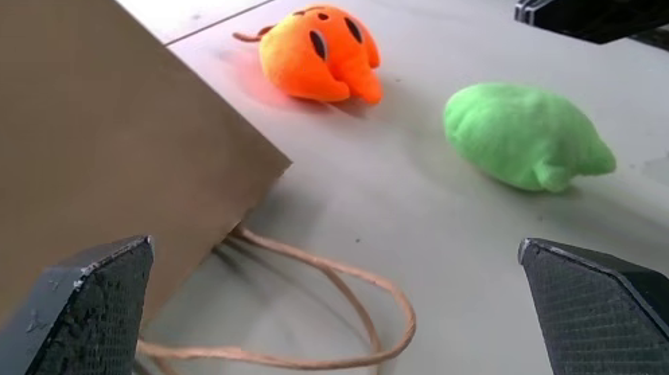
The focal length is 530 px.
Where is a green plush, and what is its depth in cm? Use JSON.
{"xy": [522, 137], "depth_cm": 29.9}
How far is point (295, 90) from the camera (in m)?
0.339
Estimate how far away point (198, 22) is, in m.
0.415
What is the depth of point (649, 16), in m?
0.178
